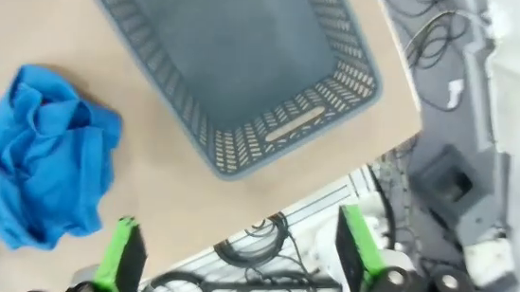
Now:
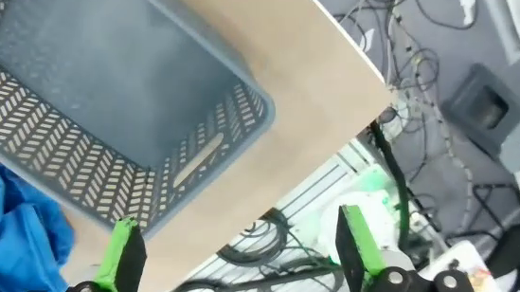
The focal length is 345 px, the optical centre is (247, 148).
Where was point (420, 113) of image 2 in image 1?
[389, 178]
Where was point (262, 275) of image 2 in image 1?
[246, 279]
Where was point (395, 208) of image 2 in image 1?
[383, 234]
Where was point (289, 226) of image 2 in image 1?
[288, 233]
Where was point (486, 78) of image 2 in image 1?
[456, 158]
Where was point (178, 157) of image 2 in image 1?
[265, 123]
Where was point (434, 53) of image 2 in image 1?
hidden
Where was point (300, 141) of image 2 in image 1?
[349, 142]
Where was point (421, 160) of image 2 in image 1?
hidden
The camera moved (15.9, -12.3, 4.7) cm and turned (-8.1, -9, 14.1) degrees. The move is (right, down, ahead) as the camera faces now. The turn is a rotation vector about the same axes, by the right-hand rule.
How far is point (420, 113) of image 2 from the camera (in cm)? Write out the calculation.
Same point in image 1: (389, 178)
Lens distortion: too large to triangulate
Depth ~ 150.8 cm
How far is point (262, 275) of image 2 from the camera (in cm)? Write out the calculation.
Same point in image 1: (246, 279)
Lens distortion: too large to triangulate
Depth ~ 81.9 cm
